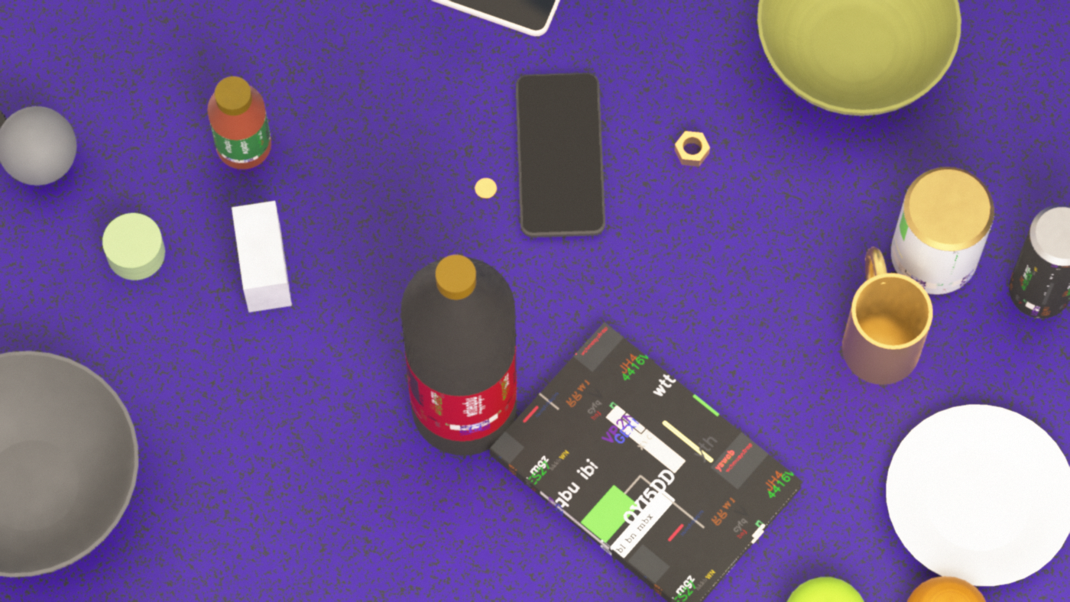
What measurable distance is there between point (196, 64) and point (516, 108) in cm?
28.0

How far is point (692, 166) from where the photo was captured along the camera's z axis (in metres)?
2.79

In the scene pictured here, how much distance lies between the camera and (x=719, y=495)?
2.67m

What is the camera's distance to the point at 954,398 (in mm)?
2716

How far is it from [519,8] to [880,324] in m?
0.42

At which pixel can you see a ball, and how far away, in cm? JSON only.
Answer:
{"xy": [37, 145], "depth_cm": 272.5}

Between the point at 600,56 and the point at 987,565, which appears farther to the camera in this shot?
the point at 600,56

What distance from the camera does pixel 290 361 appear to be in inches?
107.35

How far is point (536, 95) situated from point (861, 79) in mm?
282

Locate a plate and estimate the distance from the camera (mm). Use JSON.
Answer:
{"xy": [980, 495], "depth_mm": 2682}

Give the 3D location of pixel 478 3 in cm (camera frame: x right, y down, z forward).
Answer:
(-5.0, -25.9, 283.2)

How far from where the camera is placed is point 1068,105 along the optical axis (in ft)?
9.21

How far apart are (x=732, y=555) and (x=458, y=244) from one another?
1.178 ft

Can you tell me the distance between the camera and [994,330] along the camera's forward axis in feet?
8.98

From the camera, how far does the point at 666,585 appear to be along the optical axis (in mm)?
2642

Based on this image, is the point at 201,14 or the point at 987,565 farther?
the point at 201,14

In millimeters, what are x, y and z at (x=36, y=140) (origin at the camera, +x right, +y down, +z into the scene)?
(-417, -134, 2725)

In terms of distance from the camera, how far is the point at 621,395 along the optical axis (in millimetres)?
2698
